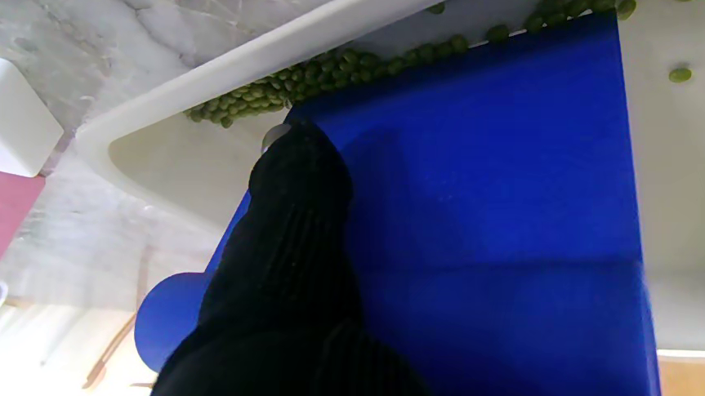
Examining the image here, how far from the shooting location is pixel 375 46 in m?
0.144

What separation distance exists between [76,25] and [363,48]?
0.359 feet

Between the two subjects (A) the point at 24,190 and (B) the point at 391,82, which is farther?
(A) the point at 24,190

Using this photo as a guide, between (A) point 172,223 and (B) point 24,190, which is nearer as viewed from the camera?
(B) point 24,190

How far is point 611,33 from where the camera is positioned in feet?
0.354

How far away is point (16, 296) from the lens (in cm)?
93.3

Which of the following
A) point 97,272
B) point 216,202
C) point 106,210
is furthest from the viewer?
point 97,272

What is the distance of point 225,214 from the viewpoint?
203 mm

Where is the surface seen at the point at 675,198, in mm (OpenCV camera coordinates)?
(147, 0, 189)

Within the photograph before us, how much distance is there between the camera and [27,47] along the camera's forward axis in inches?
7.56

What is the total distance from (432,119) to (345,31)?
4.4 centimetres

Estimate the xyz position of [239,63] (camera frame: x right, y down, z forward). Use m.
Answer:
(-0.025, -0.031, 0.105)

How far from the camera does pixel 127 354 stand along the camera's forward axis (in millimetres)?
794

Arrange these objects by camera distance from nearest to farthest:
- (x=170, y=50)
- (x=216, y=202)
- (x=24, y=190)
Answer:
(x=170, y=50), (x=216, y=202), (x=24, y=190)

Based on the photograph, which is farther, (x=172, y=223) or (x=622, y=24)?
(x=172, y=223)

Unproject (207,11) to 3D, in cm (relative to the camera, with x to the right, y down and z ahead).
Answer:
(-4.8, -6.2, 15.2)

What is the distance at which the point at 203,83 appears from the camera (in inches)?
4.50

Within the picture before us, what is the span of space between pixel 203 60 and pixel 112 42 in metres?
0.035

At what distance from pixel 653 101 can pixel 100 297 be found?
2.671 feet

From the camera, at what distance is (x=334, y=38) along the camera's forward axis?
9.2cm

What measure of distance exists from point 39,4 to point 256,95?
0.264 ft

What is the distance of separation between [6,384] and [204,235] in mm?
746

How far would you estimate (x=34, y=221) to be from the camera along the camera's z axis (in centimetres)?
42.5
